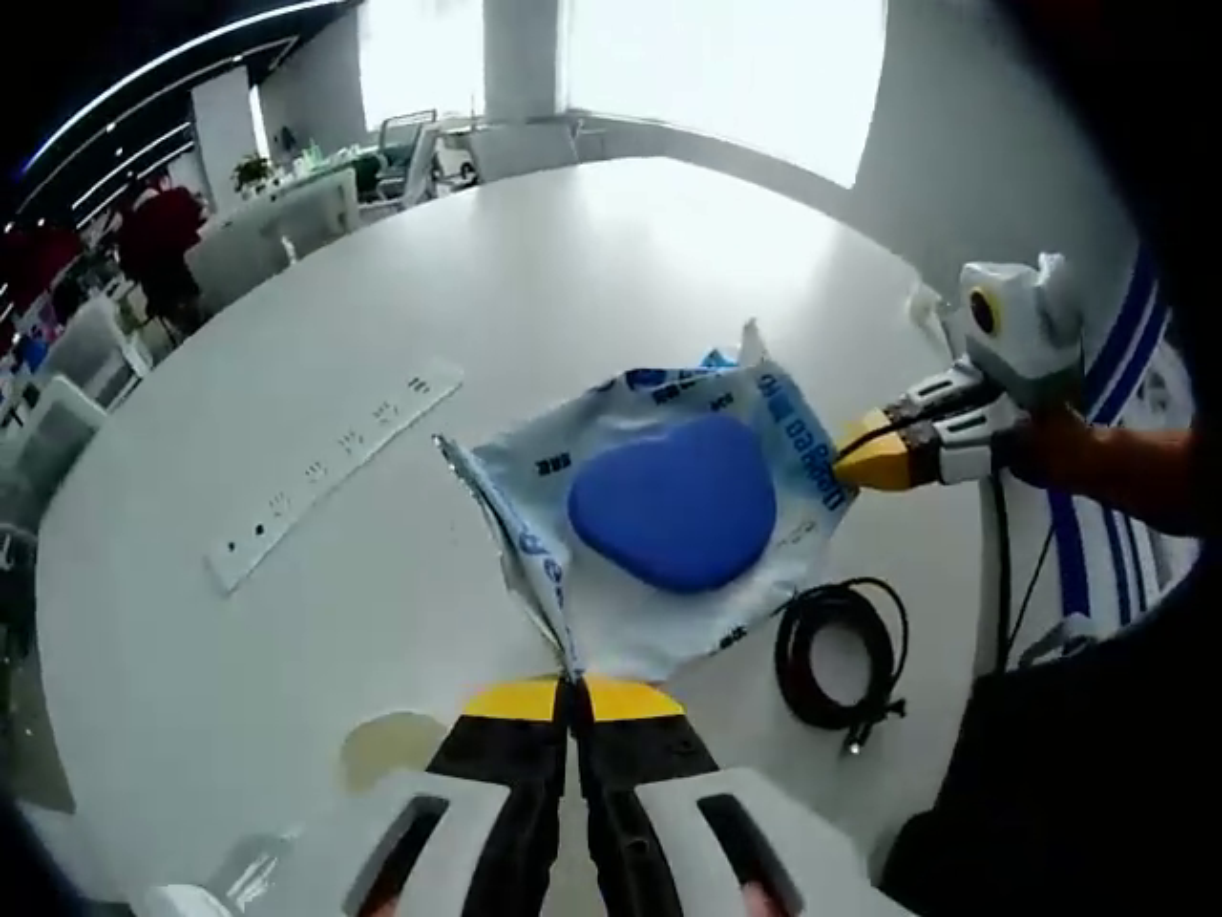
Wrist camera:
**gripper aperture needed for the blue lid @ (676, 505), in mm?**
around 65 mm

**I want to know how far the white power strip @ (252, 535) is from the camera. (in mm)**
around 267 mm

